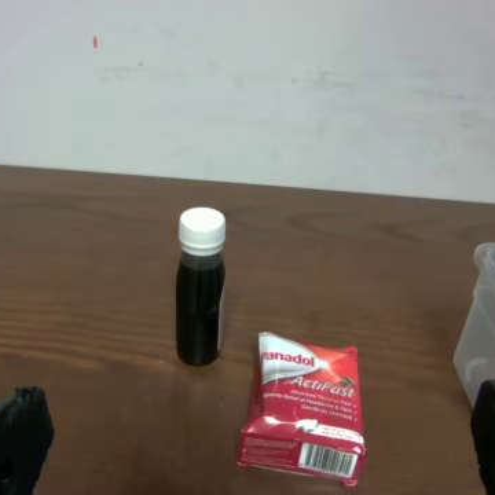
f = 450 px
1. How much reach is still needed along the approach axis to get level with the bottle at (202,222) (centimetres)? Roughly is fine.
19
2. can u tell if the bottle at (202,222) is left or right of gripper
left
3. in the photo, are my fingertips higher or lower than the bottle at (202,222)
lower
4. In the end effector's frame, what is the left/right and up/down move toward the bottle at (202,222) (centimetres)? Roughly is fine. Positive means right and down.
-3, 4
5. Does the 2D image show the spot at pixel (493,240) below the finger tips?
no
